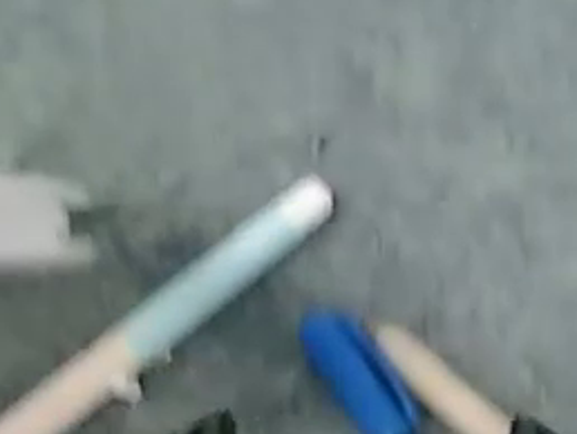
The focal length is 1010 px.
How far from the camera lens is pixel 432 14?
329mm

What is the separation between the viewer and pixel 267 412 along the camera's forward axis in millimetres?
265

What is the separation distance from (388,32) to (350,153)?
48 millimetres

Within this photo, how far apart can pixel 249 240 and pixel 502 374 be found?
0.078m

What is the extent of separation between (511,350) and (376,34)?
116mm

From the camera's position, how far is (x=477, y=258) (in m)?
0.281

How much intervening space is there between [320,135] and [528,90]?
2.58 inches

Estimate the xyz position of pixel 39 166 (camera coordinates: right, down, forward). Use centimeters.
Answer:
(-7.6, -1.5, 31.3)

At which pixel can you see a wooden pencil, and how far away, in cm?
[441,388], 25.9 cm

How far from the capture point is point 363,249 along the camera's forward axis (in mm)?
285

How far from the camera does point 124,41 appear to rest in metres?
0.333

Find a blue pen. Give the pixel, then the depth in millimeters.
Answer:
[358, 374], 251 millimeters

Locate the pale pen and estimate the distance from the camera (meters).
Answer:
(137, 334), 0.269 meters

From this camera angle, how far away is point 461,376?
0.265 meters

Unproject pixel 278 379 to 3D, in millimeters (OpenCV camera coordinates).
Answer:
(-3, 43, 269)

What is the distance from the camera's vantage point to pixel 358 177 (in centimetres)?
29.8

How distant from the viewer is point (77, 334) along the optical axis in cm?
27.9
